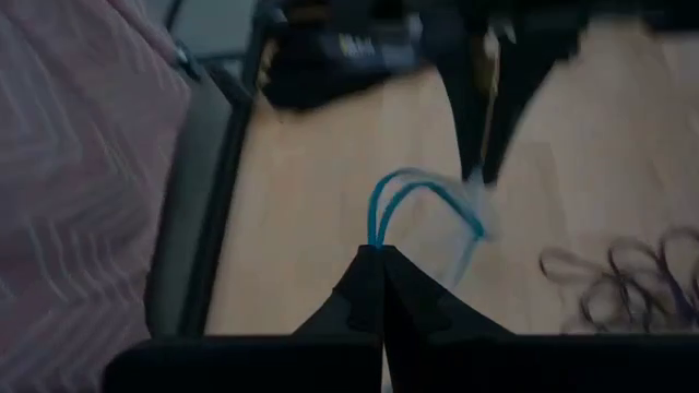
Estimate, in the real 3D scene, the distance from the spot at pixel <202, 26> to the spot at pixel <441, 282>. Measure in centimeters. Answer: The spot at pixel <441, 282> lies at a distance from the spot at pixel <202, 26> of about 184.6 centimeters.
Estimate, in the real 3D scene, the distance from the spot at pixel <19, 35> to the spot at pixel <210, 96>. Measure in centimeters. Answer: The spot at pixel <210, 96> lies at a distance from the spot at pixel <19, 35> of about 69.4 centimeters.
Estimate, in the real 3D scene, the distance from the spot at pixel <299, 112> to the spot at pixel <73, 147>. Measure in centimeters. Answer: The spot at pixel <73, 147> lies at a distance from the spot at pixel <299, 112> of about 71.6 centimeters.
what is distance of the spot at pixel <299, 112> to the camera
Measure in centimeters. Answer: The spot at pixel <299, 112> has a depth from the camera of 43.9 centimeters.
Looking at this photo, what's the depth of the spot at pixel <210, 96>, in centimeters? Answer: Relative to the camera, the spot at pixel <210, 96> sits at a depth of 140.9 centimeters.
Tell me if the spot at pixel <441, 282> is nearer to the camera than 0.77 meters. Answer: Yes
